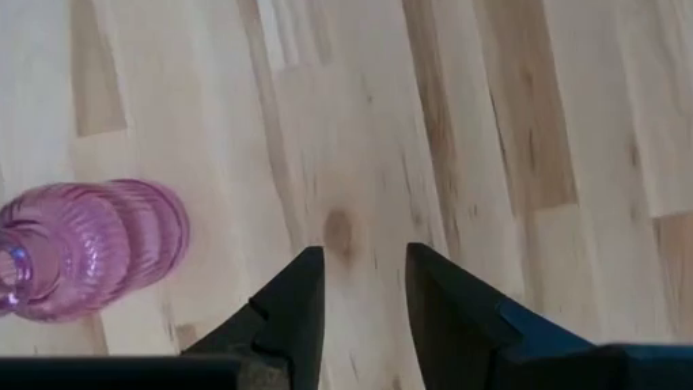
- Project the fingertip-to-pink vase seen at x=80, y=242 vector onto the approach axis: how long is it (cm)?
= 6.1
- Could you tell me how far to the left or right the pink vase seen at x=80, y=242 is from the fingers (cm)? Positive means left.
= 10.8
